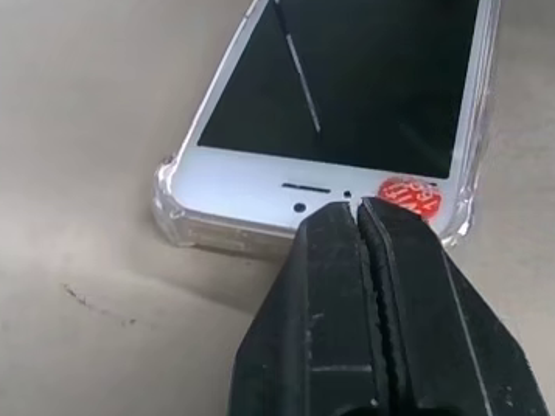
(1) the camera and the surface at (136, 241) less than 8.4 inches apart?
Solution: Yes.
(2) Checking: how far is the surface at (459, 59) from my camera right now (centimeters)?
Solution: 12.7
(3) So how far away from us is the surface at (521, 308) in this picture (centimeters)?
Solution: 10.3
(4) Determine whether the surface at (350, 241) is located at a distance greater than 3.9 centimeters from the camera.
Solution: Yes.
